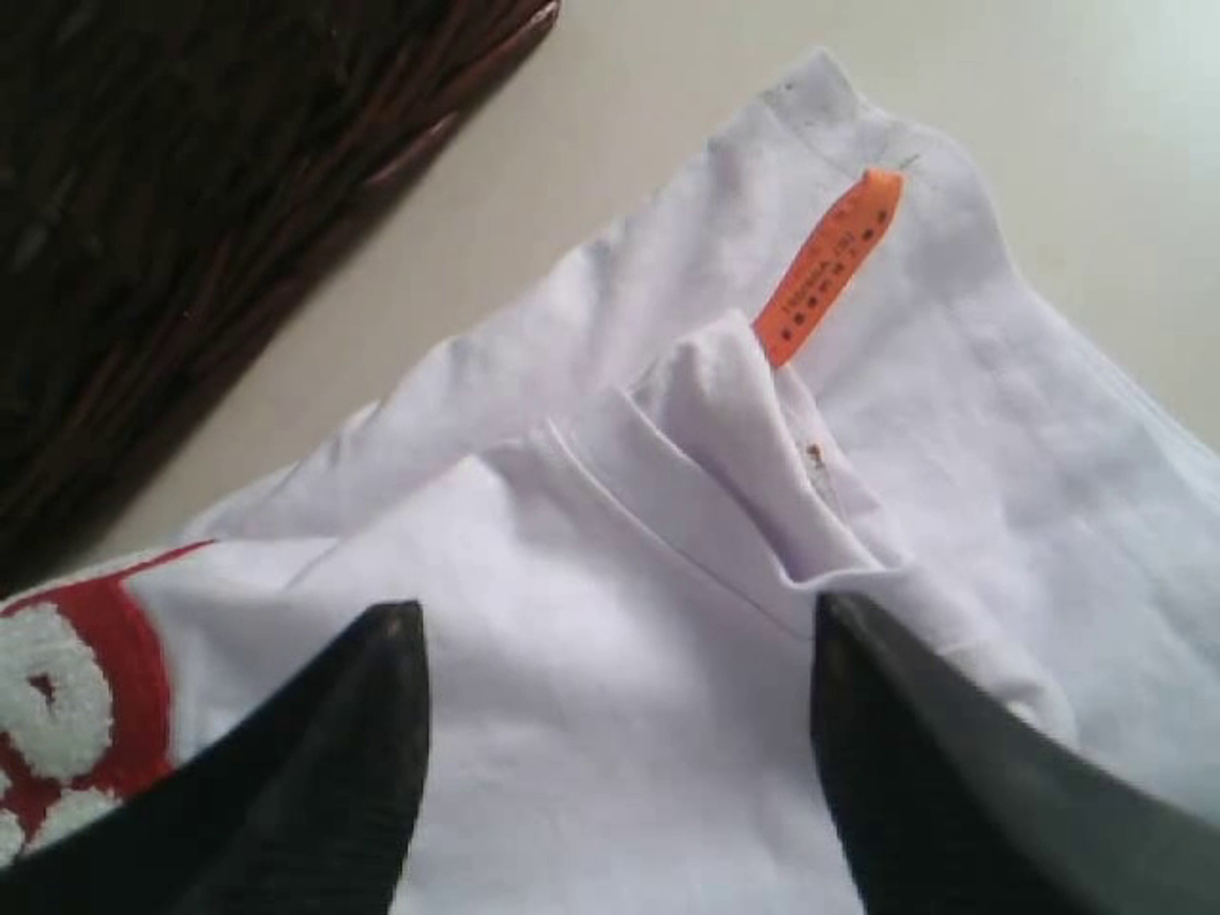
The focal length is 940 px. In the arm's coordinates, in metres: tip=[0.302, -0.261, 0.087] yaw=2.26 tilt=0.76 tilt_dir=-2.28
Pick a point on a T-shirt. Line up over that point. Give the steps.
T-shirt: at (572, 647)
Spot straight below the gripper: (675, 717)
Gap right in the picture ≈ -0.021 m
Gap up in the picture ≈ 0.014 m
Picture right, in the arm's axes = (cos(yaw), sin(yaw)) = (cos(2.26), sin(2.26)) = (-0.636, 0.772)
Picture up, in the arm's axes = (-sin(yaw), cos(yaw)) = (-0.772, -0.636)
Move = gap right × picture right + gap up × picture up = -0.021 × (-0.636, 0.772) + 0.014 × (-0.772, -0.636) = (0.003, -0.025) m
Target = tip + move = (0.302, -0.261) + (0.003, -0.025) = (0.305, -0.286) m
Distance to move = √(0.003² + (-0.025)²) = 0.025 m
Already lined up (within 0.02 m)? 0.025 ≥ 0.02, so no
